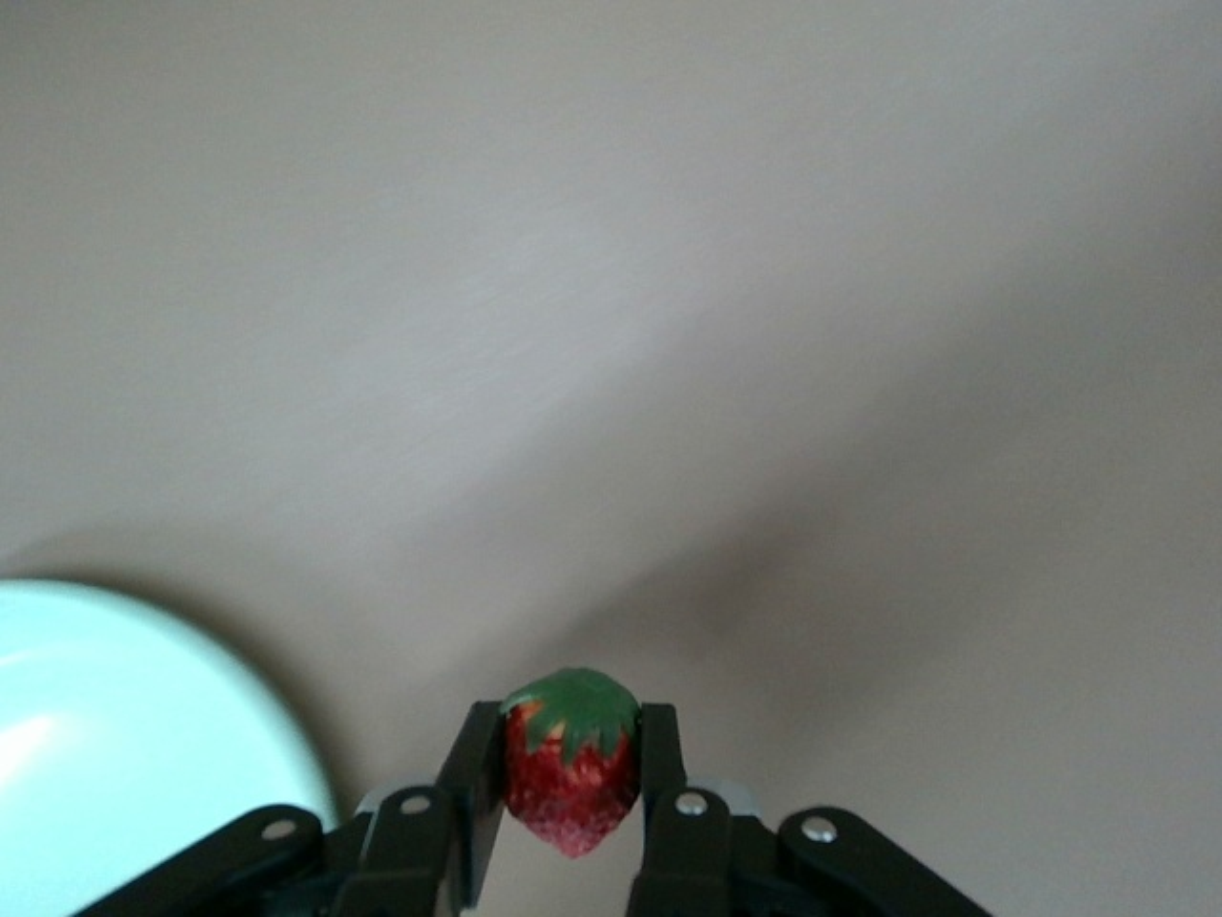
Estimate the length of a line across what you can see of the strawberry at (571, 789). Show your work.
Actual span ≈ 3.7 cm
Opposite edges: (571, 669), (571, 856)
Span in the image = 856 - 669 = 187 px
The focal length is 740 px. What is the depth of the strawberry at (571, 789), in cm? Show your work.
Distance from the camera = focal length * actual span / span in the image = 740 * 3.7 / 187 = 14.6 cm
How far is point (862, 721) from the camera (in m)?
0.270
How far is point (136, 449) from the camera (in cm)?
25.7
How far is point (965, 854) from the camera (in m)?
0.275
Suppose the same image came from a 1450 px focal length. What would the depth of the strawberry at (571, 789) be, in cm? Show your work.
Distance from the camera = focal length * actual span / span in the image = 1450 * 3.7 / 187 = 28.7 cm
